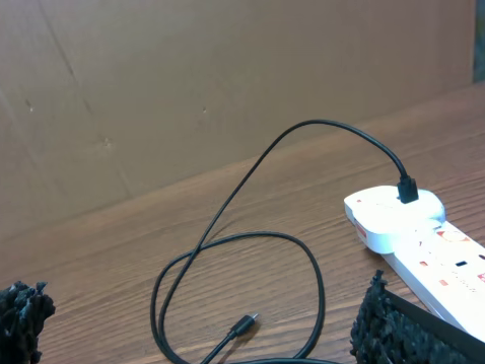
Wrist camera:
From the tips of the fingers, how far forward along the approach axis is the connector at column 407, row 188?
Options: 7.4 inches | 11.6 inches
7.4 inches
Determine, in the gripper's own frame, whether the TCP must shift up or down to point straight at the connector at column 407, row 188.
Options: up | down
down
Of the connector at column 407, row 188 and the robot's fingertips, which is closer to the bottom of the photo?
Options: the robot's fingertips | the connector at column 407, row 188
the robot's fingertips
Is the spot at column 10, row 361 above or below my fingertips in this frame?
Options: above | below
below
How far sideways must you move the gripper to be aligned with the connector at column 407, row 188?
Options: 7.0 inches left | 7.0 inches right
7.0 inches right
